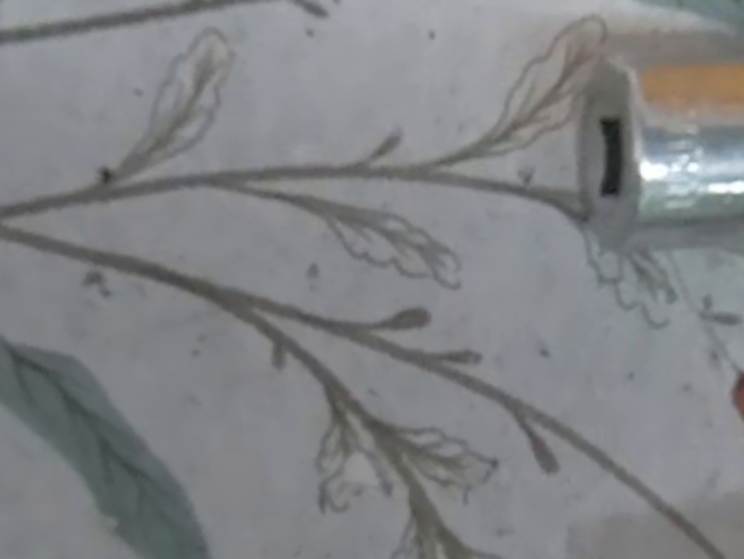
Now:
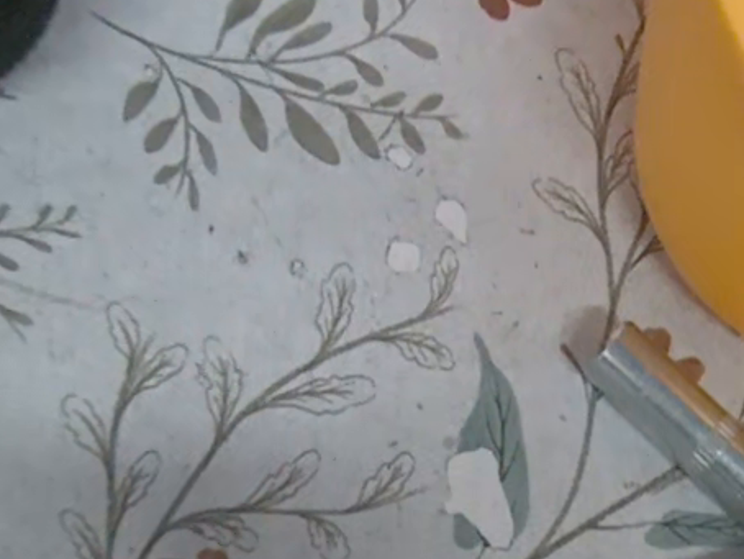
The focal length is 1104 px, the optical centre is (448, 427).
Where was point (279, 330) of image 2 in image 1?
out of view
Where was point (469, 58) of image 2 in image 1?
out of view
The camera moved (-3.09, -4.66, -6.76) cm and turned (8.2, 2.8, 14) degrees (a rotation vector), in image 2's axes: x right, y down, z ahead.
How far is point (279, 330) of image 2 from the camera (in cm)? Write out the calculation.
In image 1: out of view, so can't triangulate
Estimated depth ≈ 18.6 cm
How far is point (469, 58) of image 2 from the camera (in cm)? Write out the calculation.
In image 1: out of view, so can't triangulate
Estimated depth ≈ 20.7 cm
